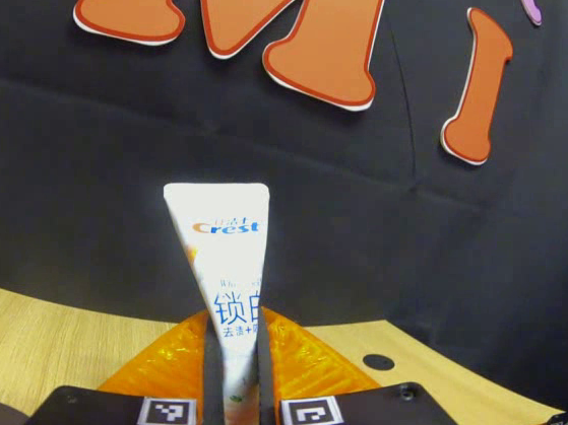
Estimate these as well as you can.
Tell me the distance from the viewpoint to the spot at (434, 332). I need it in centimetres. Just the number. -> 72
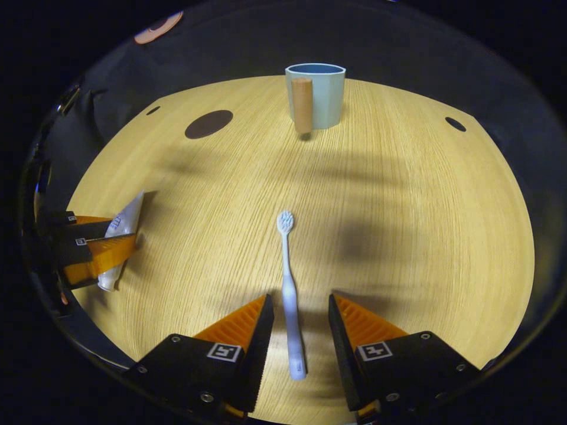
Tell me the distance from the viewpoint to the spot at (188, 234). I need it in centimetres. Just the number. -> 17
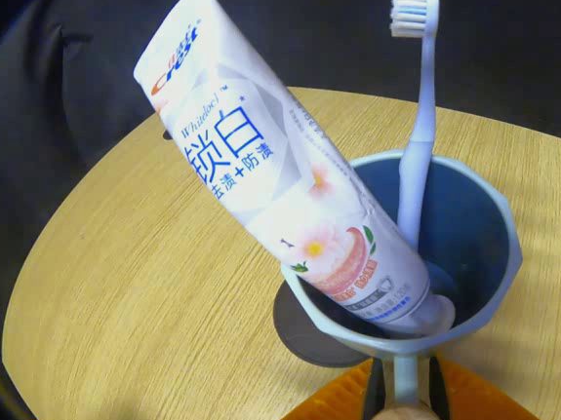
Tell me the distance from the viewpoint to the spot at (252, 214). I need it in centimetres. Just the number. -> 8
